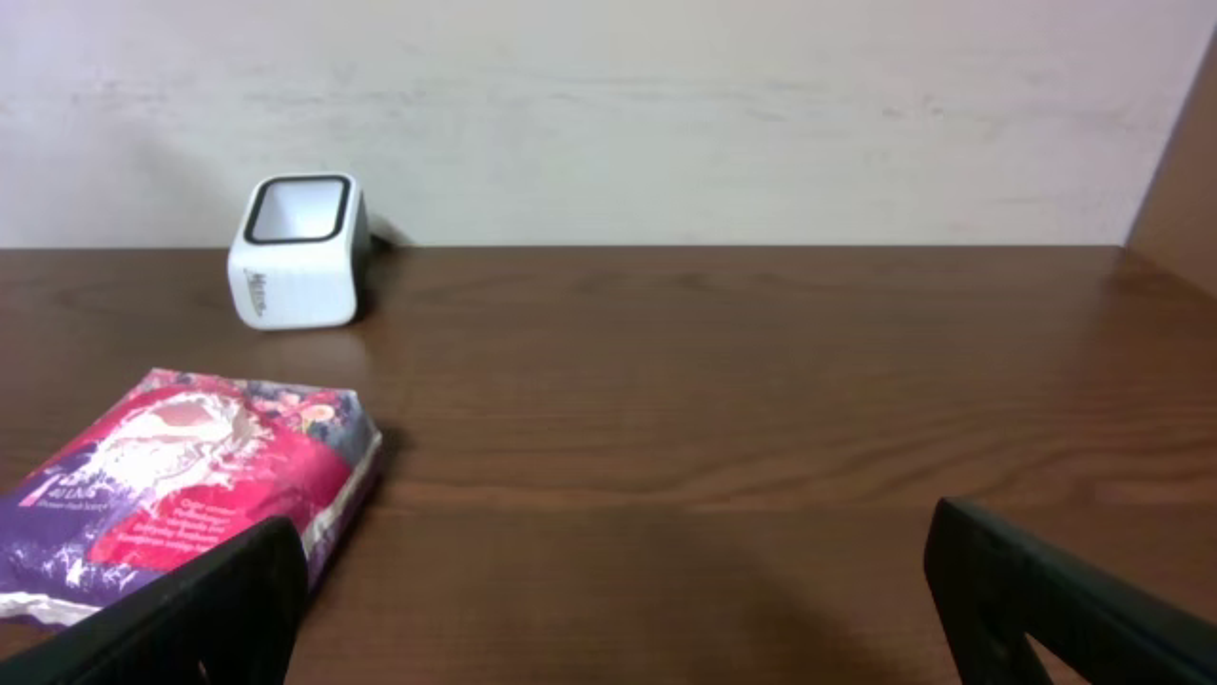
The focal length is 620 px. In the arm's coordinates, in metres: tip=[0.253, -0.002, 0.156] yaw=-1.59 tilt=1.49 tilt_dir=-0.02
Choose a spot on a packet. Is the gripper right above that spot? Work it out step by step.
Packet: at (217, 453)
Spot straight below the gripper: below the picture
Offset right in the picture ≈ -0.164 m
Offset up in the picture ≈ 0.137 m
Picture right, in the arm's axes = (cos(yaw), sin(yaw)) = (cos(-1.59), sin(-1.59)) = (-0.019, -1.000)
Picture up, in the arm's axes = (-sin(yaw), cos(yaw)) = (1.000, -0.019)
Move = offset right × picture right + offset up × picture up = -0.164 × (-0.019, -1.000) + 0.137 × (1.000, -0.019) = (0.140, 0.161) m
New position = tip + move = (0.253, -0.002) + (0.140, 0.161) = (0.393, 0.159) m
Distance to move = √(0.140² + 0.161²) = 0.213 m
Lined up (within 0.02 m)? 0.213 ≥ 0.02, so no
